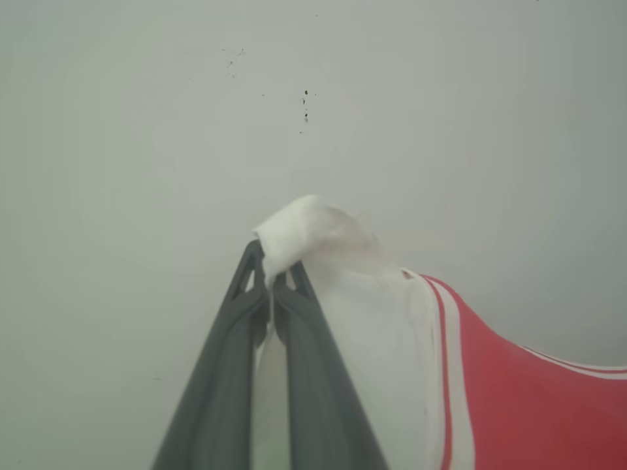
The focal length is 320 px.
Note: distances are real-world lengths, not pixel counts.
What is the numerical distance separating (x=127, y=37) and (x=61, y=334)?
40.0cm

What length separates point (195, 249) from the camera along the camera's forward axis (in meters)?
0.447

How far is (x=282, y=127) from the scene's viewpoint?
453 mm

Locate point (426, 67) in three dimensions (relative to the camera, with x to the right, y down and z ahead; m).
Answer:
(0.169, -0.252, 0.482)

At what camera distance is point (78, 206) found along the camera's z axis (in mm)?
373

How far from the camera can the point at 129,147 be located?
1.304 ft

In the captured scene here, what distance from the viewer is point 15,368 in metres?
0.390

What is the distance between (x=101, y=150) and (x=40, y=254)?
151mm

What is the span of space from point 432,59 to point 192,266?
469 millimetres

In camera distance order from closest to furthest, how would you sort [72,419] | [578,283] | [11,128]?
[11,128]
[72,419]
[578,283]

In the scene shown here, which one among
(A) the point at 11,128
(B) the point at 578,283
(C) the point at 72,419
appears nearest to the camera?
(A) the point at 11,128

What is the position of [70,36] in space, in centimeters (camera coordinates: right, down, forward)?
(-30.5, -25.0, 35.8)

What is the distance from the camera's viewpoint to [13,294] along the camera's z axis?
0.365 metres

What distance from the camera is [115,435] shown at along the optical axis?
1.463 ft

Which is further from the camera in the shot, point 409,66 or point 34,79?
point 409,66

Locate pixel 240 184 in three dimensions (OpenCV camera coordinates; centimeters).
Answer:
(-10.5, -7.3, 45.1)

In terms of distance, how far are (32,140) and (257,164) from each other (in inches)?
11.27

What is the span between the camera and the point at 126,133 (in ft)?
1.293

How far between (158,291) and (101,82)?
0.942ft

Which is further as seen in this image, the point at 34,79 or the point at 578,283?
the point at 578,283

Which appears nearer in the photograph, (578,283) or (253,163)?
(253,163)

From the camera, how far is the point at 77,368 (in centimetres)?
41.1

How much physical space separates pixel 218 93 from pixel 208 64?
40mm
